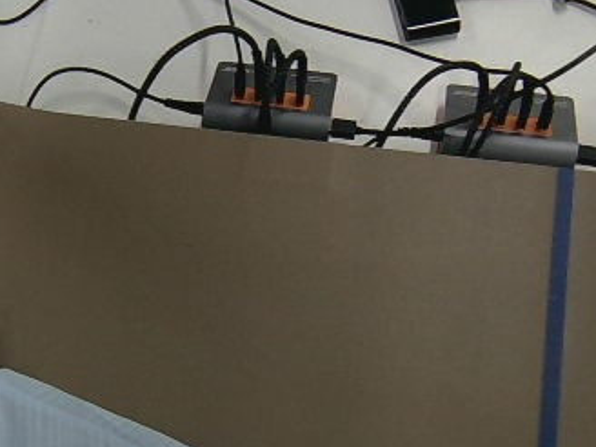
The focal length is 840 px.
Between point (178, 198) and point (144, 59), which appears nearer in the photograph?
point (178, 198)

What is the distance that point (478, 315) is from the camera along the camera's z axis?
0.484 meters

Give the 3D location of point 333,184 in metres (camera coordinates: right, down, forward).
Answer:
(0.021, -0.023, 0.518)

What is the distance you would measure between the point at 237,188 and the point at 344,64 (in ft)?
0.675

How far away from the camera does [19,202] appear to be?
0.508 m

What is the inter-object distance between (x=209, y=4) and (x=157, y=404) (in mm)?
374

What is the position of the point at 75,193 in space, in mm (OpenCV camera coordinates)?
(-137, -19, 512)

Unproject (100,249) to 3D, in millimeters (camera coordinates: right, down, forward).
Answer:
(-118, 16, 497)

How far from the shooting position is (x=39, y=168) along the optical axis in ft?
1.702

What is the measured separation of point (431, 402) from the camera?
0.462 m

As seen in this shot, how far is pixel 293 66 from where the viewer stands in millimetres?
665

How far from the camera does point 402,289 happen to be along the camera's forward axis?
49.0 centimetres

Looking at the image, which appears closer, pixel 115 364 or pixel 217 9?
pixel 115 364

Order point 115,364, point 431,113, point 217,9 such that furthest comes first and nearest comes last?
1. point 217,9
2. point 431,113
3. point 115,364

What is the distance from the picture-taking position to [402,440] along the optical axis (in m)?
0.452

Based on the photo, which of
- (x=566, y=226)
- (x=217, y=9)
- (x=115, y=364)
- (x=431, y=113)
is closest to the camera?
(x=115, y=364)

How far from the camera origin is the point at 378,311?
0.484m

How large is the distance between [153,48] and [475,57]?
0.836 feet

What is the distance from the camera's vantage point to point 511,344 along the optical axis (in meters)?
0.477

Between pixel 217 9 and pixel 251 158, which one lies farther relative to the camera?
pixel 217 9

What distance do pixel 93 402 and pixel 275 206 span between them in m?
0.159

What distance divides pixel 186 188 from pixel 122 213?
0.137ft
